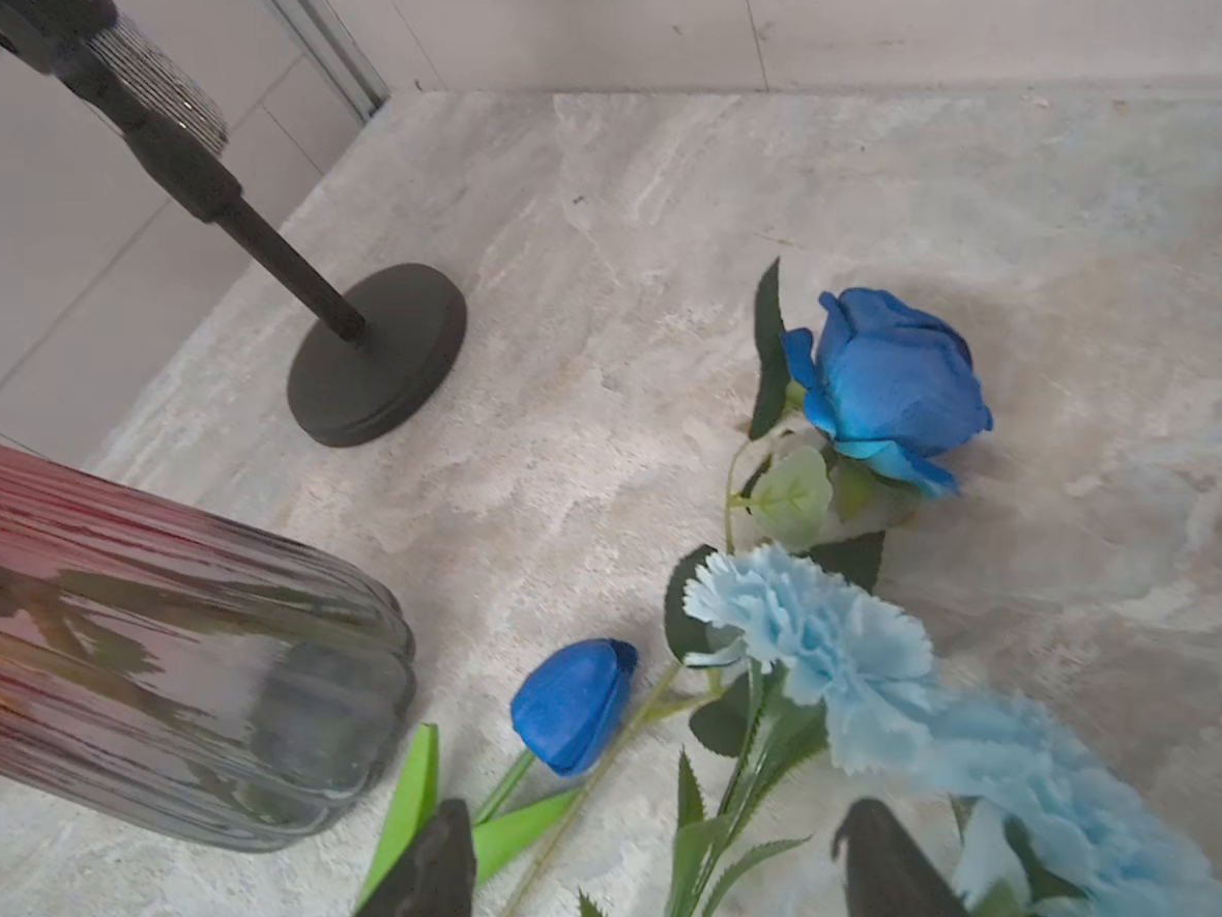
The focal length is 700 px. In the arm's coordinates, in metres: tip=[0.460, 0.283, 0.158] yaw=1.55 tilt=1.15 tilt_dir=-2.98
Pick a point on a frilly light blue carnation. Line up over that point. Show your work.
Frilly light blue carnation: at (980, 746)
Where the gripper would land: (849, 909)
Offset right in the picture: about 0.043 m
Offset up in the picture: about 0.025 m
Picture right, in the arm's axes = (cos(yaw), sin(yaw)) = (cos(1.55), sin(1.55)) = (0.021, 1.000)
Picture up, in the arm's axes = (-sin(yaw), cos(yaw)) = (-1.000, 0.021)
Move = offset right * picture right + offset up * picture up = 0.043 * (0.021, 1.000) + 0.025 * (-1.000, 0.021) = (-0.024, 0.044) m
Target = tip + move = (0.460, 0.283) + (-0.024, 0.044) = (0.436, 0.327) m
Length of the move = sqrt((-0.024)^2 + 0.044^2) = 0.050 m
Lined up before the move (within 0.02 m)? 0.050 >= 0.02, so no
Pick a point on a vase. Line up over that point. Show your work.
Vase: at (117, 647)
Where the gripper would land: (849, 909)
Offset right in the picture: about -0.190 m
Offset up in the picture: about 0.057 m
Picture right, in the arm's axes = (cos(yaw), sin(yaw)) = (cos(1.55), sin(1.55)) = (0.021, 1.000)
Picture up, in the arm's axes = (-sin(yaw), cos(yaw)) = (-1.000, 0.021)
Move = offset right * picture right + offset up * picture up = -0.190 * (0.021, 1.000) + 0.057 * (-1.000, 0.021) = (-0.061, -0.189) m
Target = tip + move = (0.460, 0.283) + (-0.061, -0.189) = (0.399, 0.094) m
Length of the move = sqrt((-0.061)^2 + (-0.189)^2) = 0.199 m
Lined up before the move (within 0.02 m)? 0.199 >= 0.02, so no
